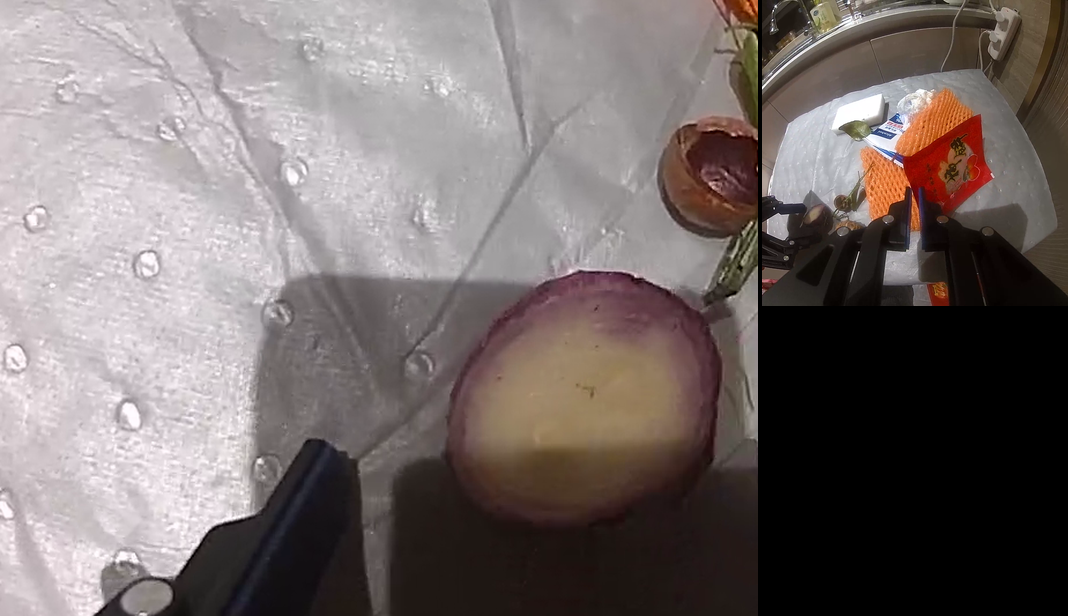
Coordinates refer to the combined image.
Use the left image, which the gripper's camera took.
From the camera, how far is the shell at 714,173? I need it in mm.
Approximately 128mm
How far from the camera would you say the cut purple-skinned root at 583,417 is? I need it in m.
Approximately 0.109m
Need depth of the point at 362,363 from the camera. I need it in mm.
Approximately 128mm
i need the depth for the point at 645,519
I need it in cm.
Approximately 12.4cm
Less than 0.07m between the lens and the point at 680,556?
No
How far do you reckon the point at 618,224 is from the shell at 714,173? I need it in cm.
Approximately 2.2cm
